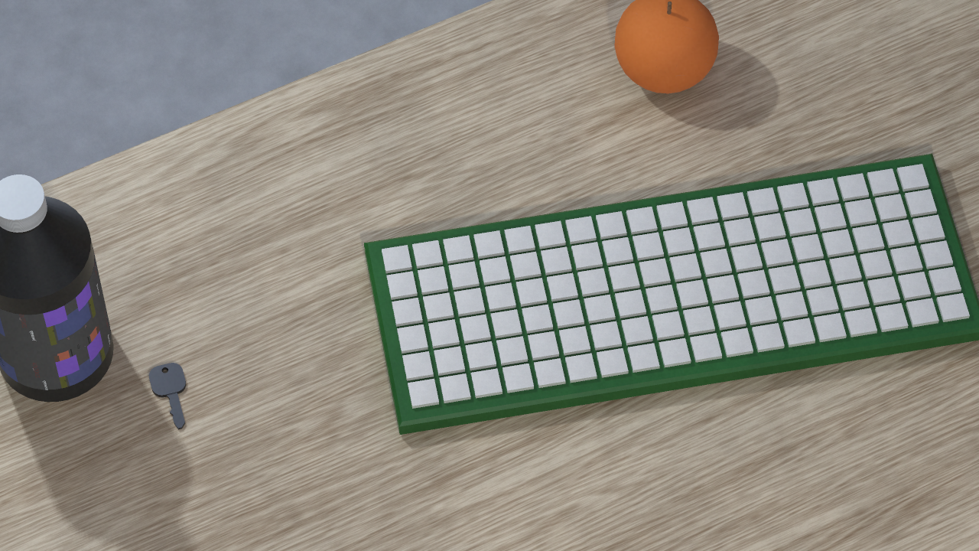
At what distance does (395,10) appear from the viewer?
3115 millimetres

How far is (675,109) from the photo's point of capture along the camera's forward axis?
6.251ft

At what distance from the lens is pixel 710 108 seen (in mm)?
1906

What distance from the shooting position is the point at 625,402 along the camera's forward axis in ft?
5.887

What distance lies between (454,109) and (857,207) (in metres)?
0.263

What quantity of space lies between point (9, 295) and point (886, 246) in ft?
1.743

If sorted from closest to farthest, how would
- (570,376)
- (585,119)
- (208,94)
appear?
1. (570,376)
2. (585,119)
3. (208,94)

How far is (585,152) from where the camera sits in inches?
74.34

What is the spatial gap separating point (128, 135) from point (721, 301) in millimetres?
1329

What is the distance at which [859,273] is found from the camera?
1.821m

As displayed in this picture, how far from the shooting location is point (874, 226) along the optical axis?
1839 millimetres

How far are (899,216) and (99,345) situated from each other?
49.1cm

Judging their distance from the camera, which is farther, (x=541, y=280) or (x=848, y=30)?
(x=848, y=30)

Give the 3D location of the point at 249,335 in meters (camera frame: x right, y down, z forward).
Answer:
(-0.145, 0.036, 1.819)

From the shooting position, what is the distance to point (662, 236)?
183.9cm

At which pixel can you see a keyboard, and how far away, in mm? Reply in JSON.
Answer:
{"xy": [670, 293], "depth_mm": 1814}

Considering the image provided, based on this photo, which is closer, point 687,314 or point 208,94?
point 687,314

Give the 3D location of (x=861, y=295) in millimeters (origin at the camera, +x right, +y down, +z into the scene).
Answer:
(224, 12, 1813)
